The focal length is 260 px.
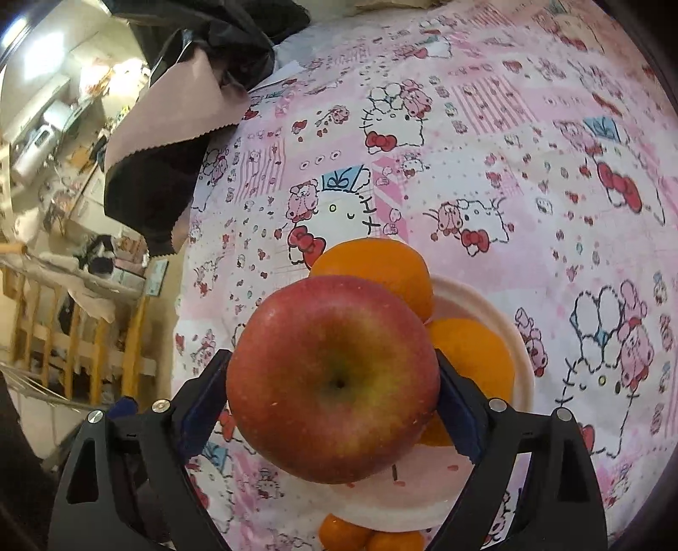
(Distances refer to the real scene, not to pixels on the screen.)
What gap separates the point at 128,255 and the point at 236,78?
6.377ft

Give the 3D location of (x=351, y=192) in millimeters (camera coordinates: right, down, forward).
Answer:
(25, -94, 265)

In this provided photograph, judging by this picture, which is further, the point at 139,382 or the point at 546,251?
the point at 139,382

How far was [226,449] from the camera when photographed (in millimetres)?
226

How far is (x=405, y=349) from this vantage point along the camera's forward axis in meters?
0.081

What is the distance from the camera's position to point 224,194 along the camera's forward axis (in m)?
0.372

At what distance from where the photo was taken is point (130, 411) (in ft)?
0.476

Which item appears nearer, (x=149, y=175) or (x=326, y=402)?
(x=326, y=402)

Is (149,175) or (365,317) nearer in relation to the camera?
(365,317)

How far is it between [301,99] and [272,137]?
0.310 feet

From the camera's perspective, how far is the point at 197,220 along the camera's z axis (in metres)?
0.379

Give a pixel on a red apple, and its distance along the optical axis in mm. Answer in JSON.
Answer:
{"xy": [333, 381], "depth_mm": 80}

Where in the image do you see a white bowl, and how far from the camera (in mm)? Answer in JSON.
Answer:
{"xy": [523, 381], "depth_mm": 123}

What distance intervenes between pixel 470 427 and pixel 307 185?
29.7 centimetres

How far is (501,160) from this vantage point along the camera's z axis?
0.189 metres

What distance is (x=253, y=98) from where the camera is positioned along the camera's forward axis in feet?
1.488

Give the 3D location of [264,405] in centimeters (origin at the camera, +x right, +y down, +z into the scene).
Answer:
(-2.0, 3.8, 7.3)

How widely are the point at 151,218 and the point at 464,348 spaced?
0.494m

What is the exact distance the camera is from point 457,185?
0.679 ft
